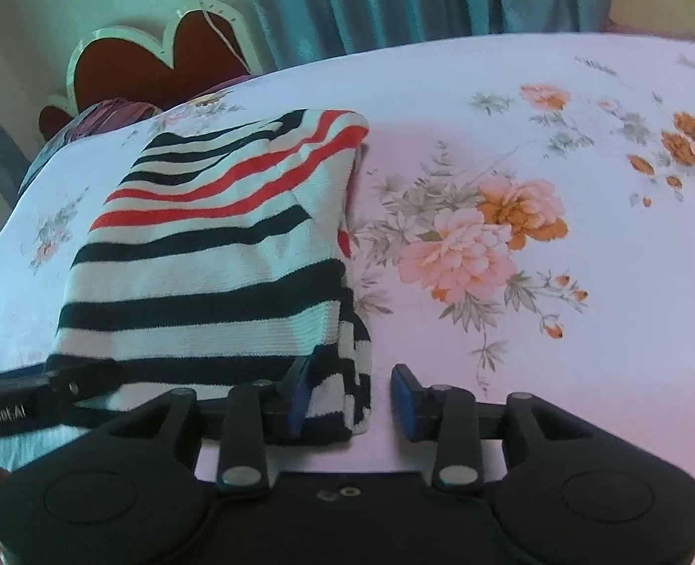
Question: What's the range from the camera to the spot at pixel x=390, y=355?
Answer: Around 17 cm

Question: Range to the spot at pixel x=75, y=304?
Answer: Around 20 cm

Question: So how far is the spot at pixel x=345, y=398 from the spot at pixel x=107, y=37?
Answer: Around 191 cm

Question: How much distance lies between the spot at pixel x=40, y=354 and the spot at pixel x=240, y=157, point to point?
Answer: Around 26 cm

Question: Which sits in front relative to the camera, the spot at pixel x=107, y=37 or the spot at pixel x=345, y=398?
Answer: The spot at pixel x=345, y=398

